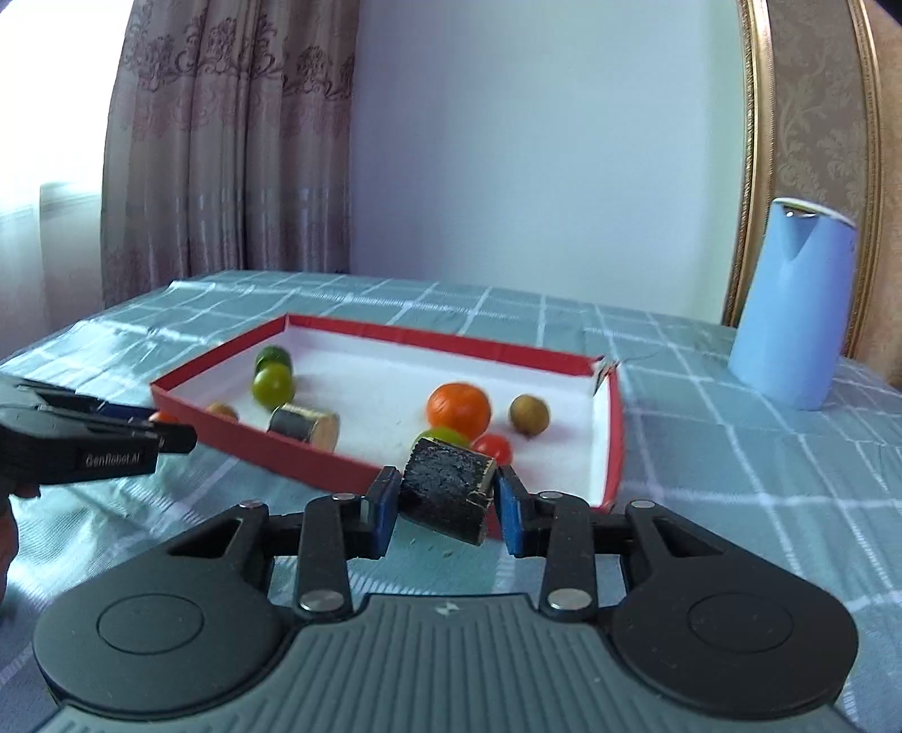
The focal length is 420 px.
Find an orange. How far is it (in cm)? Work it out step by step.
Position in the image: (458, 405)
Edge pixels: (429, 397), (490, 419)
Apparent size = sqrt((490 - 429)^2 + (419 - 397)^2) = 65 px
Real size ≈ 4.4 cm
Distance = focal length * real size / apparent size = 420 * 4.4 / 65 = 28.4 cm
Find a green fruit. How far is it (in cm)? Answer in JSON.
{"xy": [274, 383], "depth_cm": 29.4}
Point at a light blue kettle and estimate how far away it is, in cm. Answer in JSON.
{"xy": [787, 344], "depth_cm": 36.1}
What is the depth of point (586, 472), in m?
0.259
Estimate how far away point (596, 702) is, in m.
0.036
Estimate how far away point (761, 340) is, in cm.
39.4
